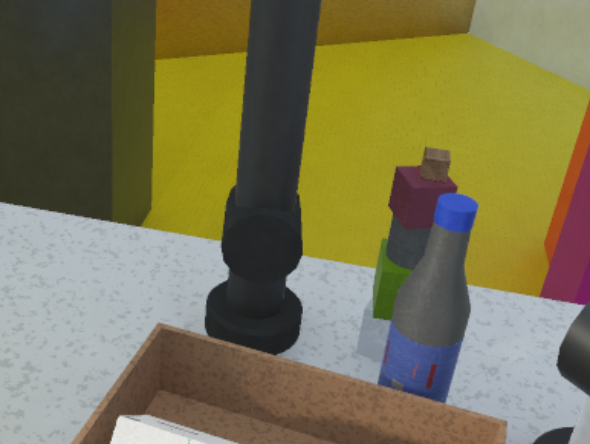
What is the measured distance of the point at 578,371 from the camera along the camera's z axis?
0.606 m

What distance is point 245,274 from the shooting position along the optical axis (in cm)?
74.3

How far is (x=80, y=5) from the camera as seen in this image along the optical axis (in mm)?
1932

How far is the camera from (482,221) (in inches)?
111.67

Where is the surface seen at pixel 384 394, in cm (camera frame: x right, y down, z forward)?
(7.2, 14.0, 65.9)

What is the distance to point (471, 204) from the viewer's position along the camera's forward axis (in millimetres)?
618

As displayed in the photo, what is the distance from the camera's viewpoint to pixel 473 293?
932mm

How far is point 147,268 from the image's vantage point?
0.898 meters

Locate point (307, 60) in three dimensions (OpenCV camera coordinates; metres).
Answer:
(0.010, -0.134, 0.664)

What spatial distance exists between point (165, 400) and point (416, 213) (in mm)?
281

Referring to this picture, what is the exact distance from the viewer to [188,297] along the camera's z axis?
860 mm
